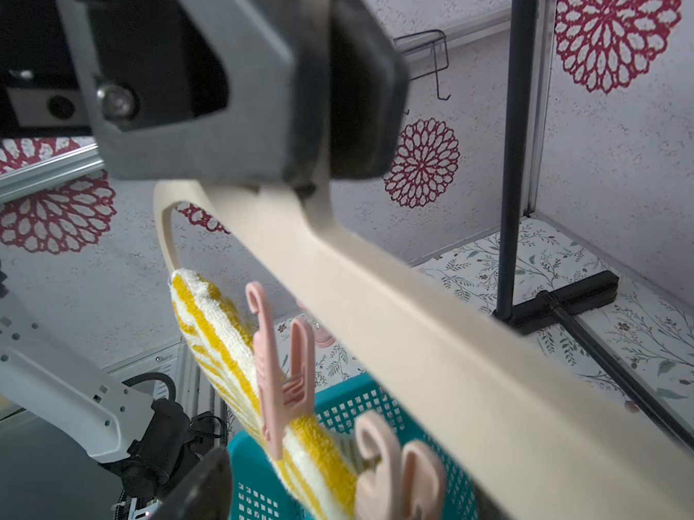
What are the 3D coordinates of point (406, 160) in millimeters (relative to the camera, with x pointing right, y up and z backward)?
(119, 183, -689)

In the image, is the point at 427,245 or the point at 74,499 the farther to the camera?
the point at 427,245

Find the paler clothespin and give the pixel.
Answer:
[394, 495]

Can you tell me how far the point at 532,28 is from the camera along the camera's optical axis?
32.6 cm

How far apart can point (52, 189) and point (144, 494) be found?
0.445m

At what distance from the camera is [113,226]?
1.965ft

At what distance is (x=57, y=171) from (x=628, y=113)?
0.870 metres

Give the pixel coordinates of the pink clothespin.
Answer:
(278, 386)

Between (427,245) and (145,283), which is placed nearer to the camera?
(145,283)

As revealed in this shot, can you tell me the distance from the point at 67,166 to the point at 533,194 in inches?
34.59

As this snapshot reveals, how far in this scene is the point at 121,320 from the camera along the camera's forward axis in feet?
2.256

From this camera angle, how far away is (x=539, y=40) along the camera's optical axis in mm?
619

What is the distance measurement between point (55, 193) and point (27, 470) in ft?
1.435

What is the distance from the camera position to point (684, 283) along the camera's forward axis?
20.61 inches

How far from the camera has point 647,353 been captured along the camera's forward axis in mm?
470

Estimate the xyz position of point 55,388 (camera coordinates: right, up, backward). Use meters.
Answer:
(-0.284, -0.118, -0.338)

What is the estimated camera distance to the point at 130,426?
15.26 inches

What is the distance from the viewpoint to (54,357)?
35.0 cm

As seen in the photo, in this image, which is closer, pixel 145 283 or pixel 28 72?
pixel 28 72
